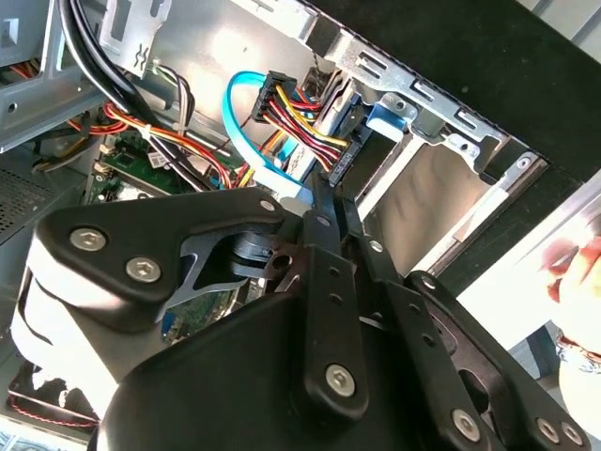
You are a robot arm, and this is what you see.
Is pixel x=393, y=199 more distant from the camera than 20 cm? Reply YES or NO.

YES.

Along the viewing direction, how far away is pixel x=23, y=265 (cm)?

31.9

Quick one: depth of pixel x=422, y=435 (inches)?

2.6

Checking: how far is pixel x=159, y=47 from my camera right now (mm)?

302

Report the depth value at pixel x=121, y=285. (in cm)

6.8

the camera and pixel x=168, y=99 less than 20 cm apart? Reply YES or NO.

NO.

